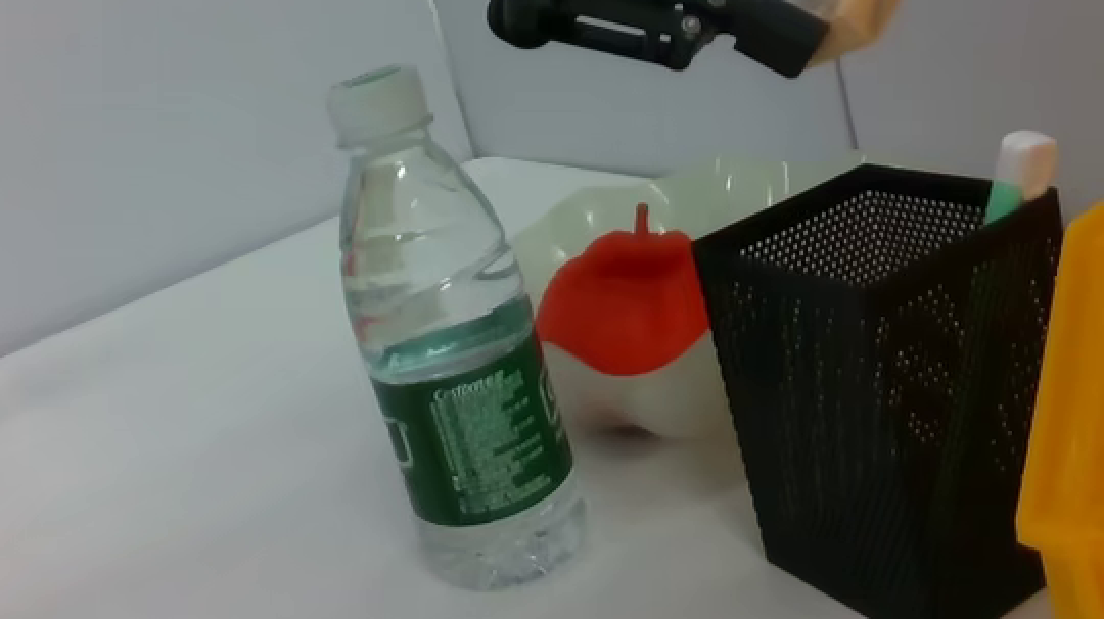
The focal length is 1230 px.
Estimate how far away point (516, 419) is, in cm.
40.6
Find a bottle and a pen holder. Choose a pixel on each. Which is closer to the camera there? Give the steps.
Bottle: pixel (438, 305), depth: about 39.4 cm
Pen holder: pixel (880, 319), depth: about 31.0 cm
Compare the depths: 31.0 < 39.4
Closer: pen holder
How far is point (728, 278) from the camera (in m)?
0.354
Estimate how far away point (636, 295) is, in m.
0.494
